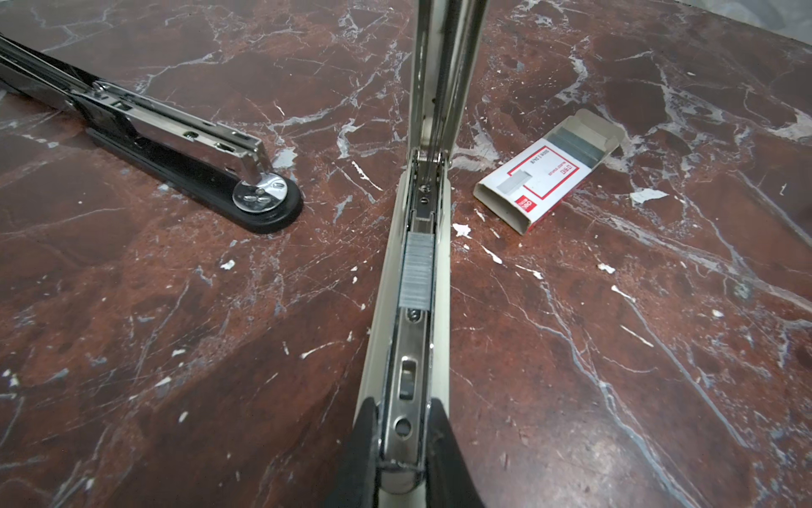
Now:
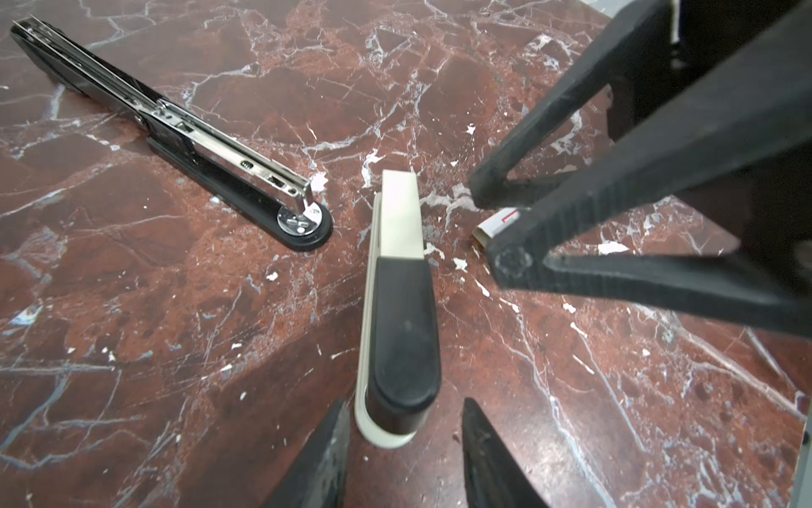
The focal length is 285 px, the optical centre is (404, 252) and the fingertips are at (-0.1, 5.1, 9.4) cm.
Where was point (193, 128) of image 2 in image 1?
[133, 106]
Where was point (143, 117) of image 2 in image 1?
[74, 101]
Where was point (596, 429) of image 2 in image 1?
[671, 421]
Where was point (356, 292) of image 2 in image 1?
[333, 274]
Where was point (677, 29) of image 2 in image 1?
out of view
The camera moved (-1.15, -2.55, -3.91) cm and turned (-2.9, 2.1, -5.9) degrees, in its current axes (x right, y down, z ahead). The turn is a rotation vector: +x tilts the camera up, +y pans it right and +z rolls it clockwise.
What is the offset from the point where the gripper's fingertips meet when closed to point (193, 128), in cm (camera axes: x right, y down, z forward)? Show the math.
Match in image 1: (133, 106)
Lens distortion: small
Corrected for the turn = (133, 106) rotated by (2.9, -2.1, 5.9) degrees = (122, 52)
Shift in y = 52 - 128 = -76 px
Pixels from centre = 52 - 252 = -200 px
Depth = (focal length * move down - pixels from centre * move ahead) / shift = (285 * (-2.55) - (-200) * (-3.91)) / (-76) = (-726.75 - 782) / (-76) = -1508.75 / (-76) = 19.9 cm
Right of the camera ~ -14.8 cm
Down from the camera ~ -8.1 cm
Offset = (right, down, depth) - fingertips = (-14.8, -8.1, 19.9) - (-0.1, 5.1, 9.4) = (-14.7, -13.2, 10.5) cm
Would closing now pinch that exact spot? no
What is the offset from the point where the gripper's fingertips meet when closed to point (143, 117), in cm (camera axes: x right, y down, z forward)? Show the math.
Match in image 1: (74, 101)
Lens distortion: small
Corrected for the turn = (74, 101) rotated by (2.9, -2.1, 5.9) degrees = (57, 38)
Shift in x = 57 - 143 = -86 px
Pixels from centre = 57 - 404 = -347 px
Depth = (focal length * move right - pixels from centre * move ahead) / shift = (285 * (-1.15) - (-347) * (-3.91)) / (-86) = (-327.75 - 1356.77) / (-86) = -1684.52 / (-86) = 19.6 cm
Right of the camera ~ -18.0 cm
Down from the camera ~ -8.7 cm
Offset = (right, down, depth) - fingertips = (-18.0, -8.7, 19.6) - (-0.1, 5.1, 9.4) = (-17.9, -13.8, 10.2) cm
Would closing now pinch that exact spot? no
